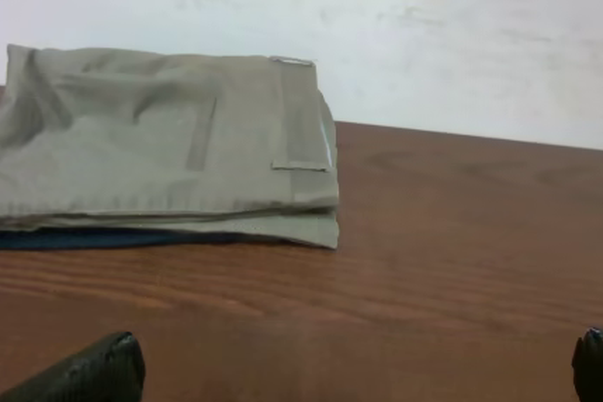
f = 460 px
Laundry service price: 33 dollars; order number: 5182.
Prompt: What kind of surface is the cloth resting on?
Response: It is resting on a brown surface with a wood grain.

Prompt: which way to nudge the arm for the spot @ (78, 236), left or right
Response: left

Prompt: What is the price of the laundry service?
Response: The laundry service costs 33 dollars.

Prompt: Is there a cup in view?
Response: No, there is no cup in view.

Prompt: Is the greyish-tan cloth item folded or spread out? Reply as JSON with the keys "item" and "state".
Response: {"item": "greyish-tan cloth item", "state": "folded"}

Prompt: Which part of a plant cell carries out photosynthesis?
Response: The chloroplast

